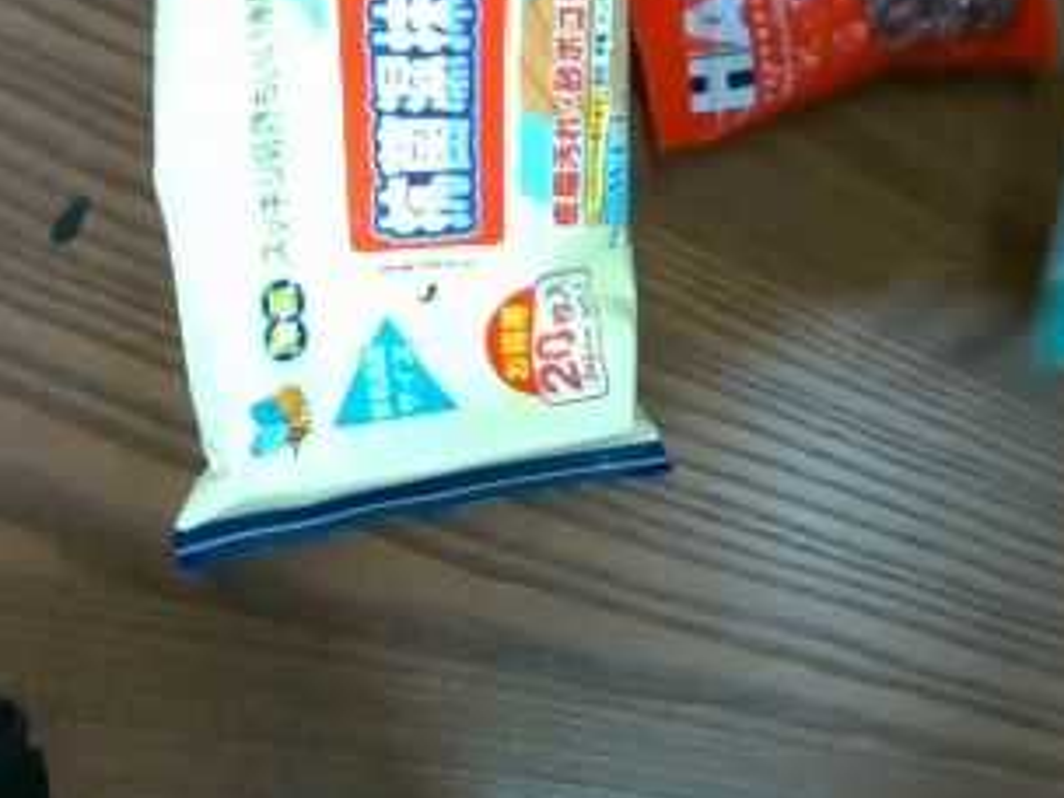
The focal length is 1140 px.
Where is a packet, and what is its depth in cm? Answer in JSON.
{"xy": [393, 152], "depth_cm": 28.1}
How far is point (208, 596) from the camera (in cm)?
30.3
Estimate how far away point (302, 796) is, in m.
0.32
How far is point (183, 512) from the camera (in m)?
0.28
